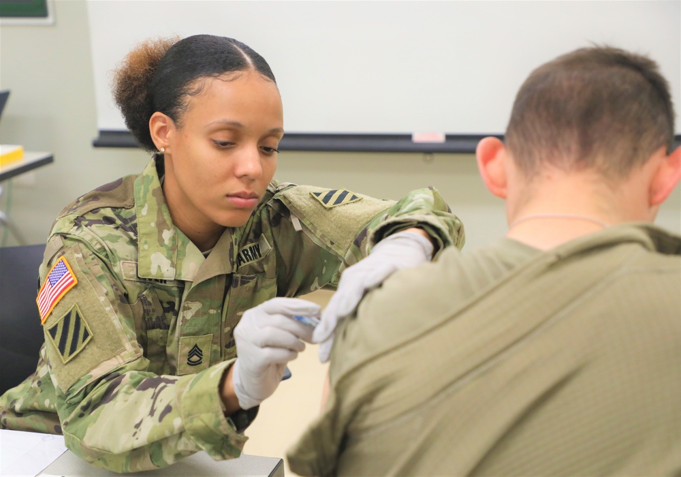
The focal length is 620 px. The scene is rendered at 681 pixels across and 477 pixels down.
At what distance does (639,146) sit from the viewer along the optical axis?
0.70m

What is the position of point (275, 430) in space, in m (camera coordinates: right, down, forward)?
(-0.22, 0.66, 2.12)

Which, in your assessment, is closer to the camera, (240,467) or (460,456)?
(460,456)

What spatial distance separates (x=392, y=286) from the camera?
704mm

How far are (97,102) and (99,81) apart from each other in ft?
0.36

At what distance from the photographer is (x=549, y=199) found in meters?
0.71

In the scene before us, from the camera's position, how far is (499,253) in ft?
2.20

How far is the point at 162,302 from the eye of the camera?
1289 millimetres

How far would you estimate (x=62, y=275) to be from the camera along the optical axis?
112cm

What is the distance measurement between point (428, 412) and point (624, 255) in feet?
0.81

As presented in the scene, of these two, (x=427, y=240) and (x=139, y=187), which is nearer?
(x=427, y=240)

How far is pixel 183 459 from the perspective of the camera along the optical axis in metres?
1.04

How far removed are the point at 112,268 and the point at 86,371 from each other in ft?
0.74

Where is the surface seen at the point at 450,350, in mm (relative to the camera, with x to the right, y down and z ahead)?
(108, 110, 610)

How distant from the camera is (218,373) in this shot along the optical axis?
3.17 ft

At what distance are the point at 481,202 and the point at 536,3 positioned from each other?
877 mm

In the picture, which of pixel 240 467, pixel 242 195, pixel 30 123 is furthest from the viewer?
pixel 30 123

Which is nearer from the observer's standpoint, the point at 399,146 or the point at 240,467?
the point at 240,467

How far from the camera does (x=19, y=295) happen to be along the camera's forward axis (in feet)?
4.73

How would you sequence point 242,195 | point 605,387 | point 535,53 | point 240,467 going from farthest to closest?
1. point 535,53
2. point 242,195
3. point 240,467
4. point 605,387

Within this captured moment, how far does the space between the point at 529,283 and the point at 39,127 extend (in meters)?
3.28

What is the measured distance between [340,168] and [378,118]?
33cm

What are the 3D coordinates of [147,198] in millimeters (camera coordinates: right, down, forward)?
(-412, -85, 1324)
